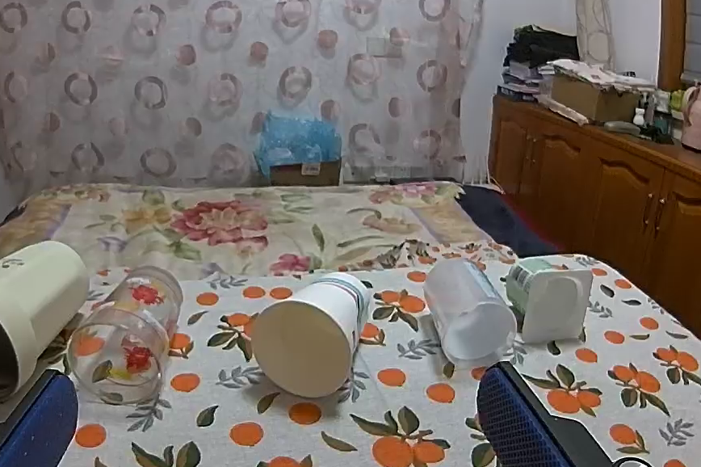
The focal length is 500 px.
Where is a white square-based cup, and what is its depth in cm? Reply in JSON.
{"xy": [555, 299], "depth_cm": 35.8}
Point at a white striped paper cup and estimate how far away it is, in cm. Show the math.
Location: (309, 334)
Edges: (255, 315), (357, 346)
Size in pixels = sqrt((357 - 255)**2 + (346 - 315)**2) = 107 px
Actual size ~ 7.0 cm
Depth = focal length * actual size / size in pixels = 500 * 7.0 / 107 = 32.7 cm
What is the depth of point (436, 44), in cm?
208.8
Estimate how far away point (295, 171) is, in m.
2.060
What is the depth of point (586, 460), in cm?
7.0
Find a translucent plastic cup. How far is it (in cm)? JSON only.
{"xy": [465, 316], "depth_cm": 33.4}
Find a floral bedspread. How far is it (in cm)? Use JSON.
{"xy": [241, 222], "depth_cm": 132.6}
